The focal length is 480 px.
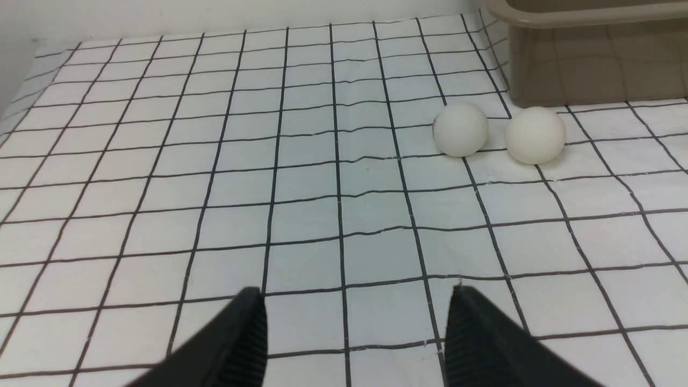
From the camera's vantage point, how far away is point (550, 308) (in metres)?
0.264

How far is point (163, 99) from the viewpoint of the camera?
1.476ft

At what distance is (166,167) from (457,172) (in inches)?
8.72

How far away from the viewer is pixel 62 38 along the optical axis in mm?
551

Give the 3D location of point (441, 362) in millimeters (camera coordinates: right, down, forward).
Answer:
(48, 83, 247)

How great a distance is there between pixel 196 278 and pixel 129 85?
0.266 m

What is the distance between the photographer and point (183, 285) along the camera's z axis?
0.294 meters

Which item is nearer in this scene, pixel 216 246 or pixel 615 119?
pixel 216 246

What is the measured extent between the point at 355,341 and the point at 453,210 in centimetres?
11.4

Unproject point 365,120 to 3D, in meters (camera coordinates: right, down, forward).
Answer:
(0.016, -0.066, 0.404)

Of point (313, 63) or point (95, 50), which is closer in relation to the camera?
point (313, 63)

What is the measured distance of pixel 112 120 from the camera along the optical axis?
1.414 feet

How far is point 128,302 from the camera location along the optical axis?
28.8 cm

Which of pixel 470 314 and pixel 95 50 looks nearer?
pixel 470 314

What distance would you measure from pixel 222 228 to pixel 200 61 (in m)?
0.246

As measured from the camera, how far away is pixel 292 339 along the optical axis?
10.31 inches

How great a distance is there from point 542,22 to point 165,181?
28.6 centimetres

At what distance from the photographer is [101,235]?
0.330 meters

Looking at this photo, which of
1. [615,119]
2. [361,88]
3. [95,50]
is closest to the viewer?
[615,119]

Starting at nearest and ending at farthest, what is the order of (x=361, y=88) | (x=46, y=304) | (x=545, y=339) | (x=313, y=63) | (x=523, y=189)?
(x=545, y=339), (x=46, y=304), (x=523, y=189), (x=361, y=88), (x=313, y=63)

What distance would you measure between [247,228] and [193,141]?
118mm

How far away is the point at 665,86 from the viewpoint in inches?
14.96

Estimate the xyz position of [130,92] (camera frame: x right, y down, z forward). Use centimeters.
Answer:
(-20.5, -10.2, 46.3)
